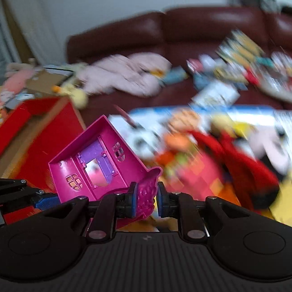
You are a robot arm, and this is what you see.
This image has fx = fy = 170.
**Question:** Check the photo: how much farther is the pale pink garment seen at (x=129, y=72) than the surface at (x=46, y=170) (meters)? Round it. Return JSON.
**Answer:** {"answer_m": 0.60}

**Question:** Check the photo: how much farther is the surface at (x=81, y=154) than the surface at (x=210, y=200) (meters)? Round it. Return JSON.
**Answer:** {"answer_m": 0.08}

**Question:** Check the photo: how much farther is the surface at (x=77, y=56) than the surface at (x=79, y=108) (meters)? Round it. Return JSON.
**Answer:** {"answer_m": 0.43}

